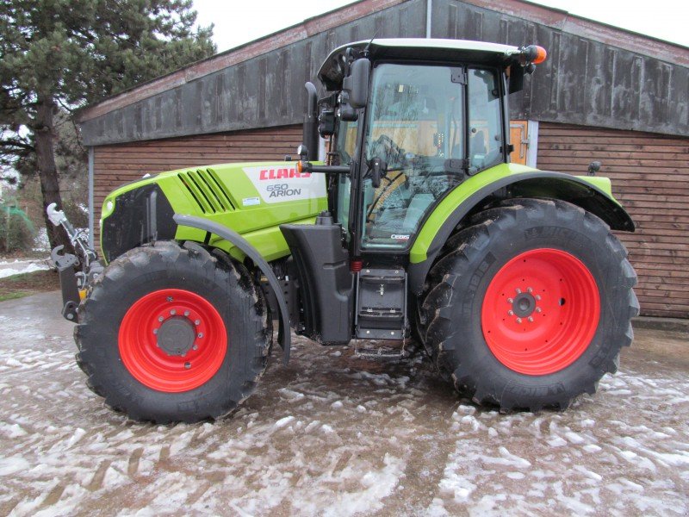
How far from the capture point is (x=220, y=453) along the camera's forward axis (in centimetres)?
262

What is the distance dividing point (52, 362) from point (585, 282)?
434 cm

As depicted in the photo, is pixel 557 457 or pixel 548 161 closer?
pixel 557 457

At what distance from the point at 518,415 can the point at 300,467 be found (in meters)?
1.47

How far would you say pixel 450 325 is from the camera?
3027 millimetres

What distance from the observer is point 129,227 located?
3.22 m

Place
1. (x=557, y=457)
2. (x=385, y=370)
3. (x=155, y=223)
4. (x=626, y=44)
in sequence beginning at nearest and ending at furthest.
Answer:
(x=557, y=457) < (x=155, y=223) < (x=385, y=370) < (x=626, y=44)

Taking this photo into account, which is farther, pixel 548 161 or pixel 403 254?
pixel 548 161

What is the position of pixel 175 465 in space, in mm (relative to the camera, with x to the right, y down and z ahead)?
(-864, 1057, 2506)

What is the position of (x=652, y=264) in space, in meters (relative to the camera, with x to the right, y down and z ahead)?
(4.20, 0.08, 6.70)

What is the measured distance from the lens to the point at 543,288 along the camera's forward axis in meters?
3.35

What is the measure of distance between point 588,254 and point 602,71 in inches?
170

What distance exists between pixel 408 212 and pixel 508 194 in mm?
751

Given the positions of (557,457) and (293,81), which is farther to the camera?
(293,81)

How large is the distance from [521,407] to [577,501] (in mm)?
906

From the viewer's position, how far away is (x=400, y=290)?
3.25 m

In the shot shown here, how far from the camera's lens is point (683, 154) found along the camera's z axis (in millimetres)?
6469

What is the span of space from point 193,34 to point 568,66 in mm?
7477

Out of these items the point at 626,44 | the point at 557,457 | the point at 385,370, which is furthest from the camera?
the point at 626,44

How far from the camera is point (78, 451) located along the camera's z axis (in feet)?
8.70

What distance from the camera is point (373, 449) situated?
8.80 feet

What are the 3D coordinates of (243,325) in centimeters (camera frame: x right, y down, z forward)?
(-61, 40, 295)

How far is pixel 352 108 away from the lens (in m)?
2.90
